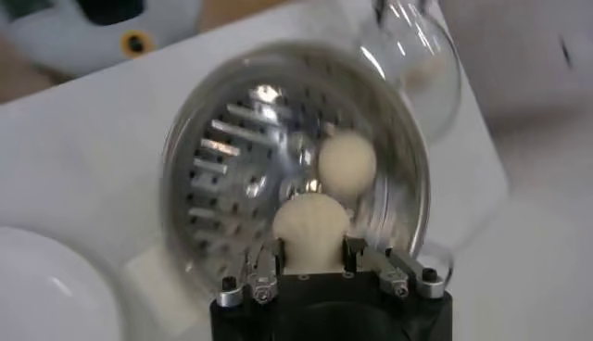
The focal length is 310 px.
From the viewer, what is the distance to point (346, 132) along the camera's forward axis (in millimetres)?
386

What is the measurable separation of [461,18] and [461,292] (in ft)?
2.608

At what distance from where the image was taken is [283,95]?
36.3 cm

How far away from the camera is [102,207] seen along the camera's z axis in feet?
1.383

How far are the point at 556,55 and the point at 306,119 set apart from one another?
772mm

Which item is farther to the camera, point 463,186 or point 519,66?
point 519,66

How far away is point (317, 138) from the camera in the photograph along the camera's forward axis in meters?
0.386

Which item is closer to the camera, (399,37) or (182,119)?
(182,119)

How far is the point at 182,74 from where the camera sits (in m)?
0.468

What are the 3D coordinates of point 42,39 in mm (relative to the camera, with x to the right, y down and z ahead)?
(-652, -347, 767)

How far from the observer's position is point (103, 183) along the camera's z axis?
422 mm

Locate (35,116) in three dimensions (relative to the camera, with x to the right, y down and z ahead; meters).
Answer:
(-0.340, -0.077, 0.390)

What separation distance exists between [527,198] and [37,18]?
1279mm

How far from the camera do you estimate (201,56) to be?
48.0cm

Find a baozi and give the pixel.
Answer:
(310, 232)

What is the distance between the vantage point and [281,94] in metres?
0.361

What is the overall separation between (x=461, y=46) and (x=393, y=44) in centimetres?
46.9

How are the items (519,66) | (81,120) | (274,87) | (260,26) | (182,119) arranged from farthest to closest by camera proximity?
(519,66) → (260,26) → (81,120) → (274,87) → (182,119)
